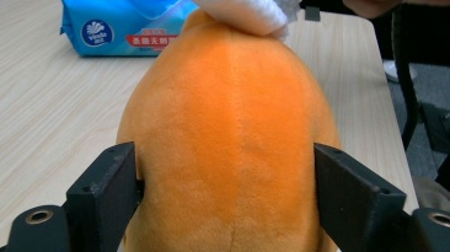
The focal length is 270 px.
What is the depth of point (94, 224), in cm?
6.4
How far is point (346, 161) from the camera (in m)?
0.08
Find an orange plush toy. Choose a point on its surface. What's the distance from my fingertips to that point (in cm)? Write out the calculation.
Where the fingertips would meet: at (219, 160), depth ≈ 11.4 cm
Orange plush toy: at (228, 114), depth ≈ 8.1 cm
Ahead = object depth - fingertip depth = 8.1 - 11.4 = -3.3 cm
Right of the fingertips ≈ 0.0 cm
Down from the fingertips ≈ -1.6 cm
Straight-line distance = √(ahead² + right² + down²) = √((-3.3)² + 0.0² + (-1.6)²) = 3.7 cm
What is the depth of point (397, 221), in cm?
6.6
